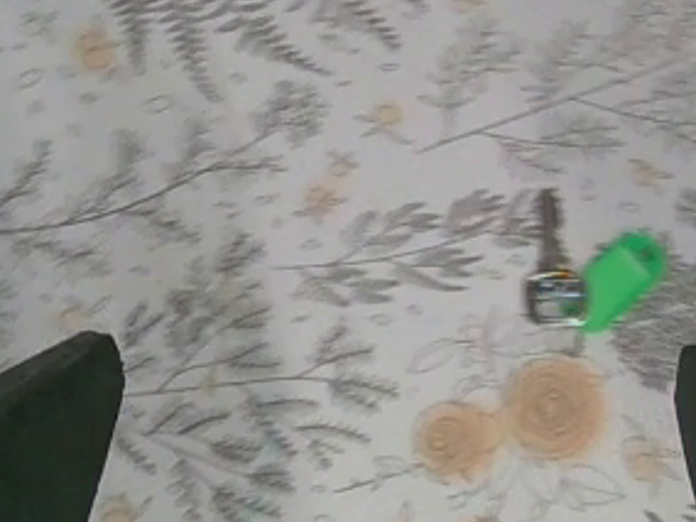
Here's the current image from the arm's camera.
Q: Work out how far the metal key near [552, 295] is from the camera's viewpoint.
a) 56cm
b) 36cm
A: b) 36cm
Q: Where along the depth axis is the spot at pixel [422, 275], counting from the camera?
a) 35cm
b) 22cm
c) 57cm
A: a) 35cm
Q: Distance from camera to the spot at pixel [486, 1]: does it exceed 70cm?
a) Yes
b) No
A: b) No
